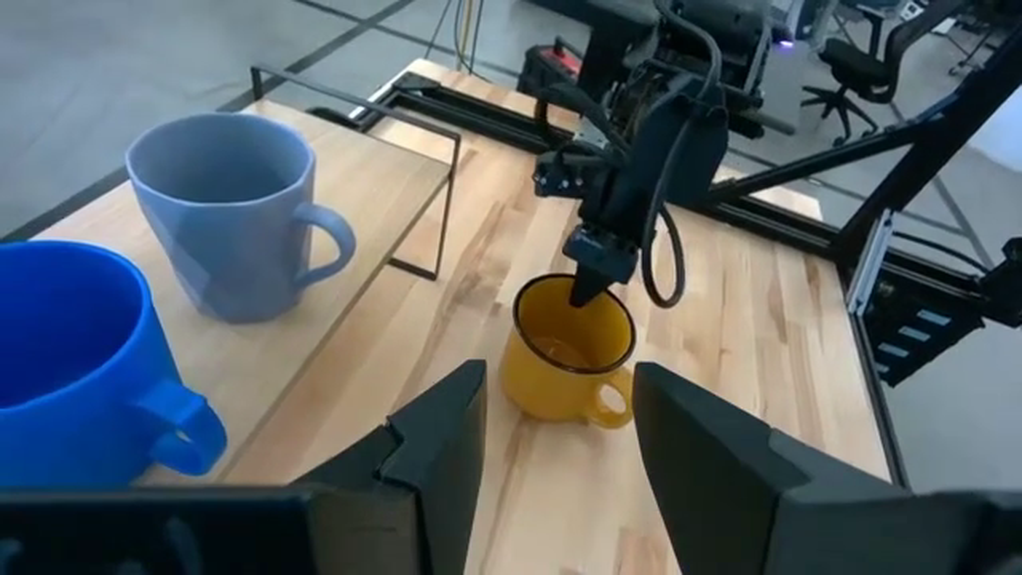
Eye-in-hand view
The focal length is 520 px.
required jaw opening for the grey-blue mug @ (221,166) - 0.080 m
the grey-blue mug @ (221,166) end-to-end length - 0.123 m
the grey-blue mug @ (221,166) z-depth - 0.292 m
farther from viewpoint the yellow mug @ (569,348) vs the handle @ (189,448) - the yellow mug
